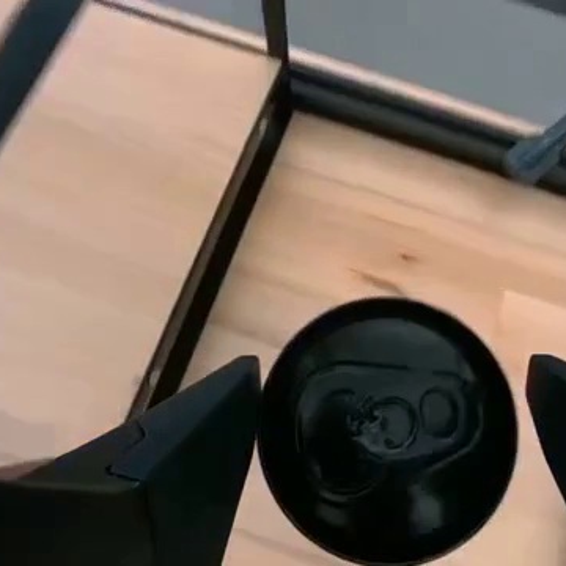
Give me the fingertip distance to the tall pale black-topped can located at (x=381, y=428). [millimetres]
That's about 14 mm.
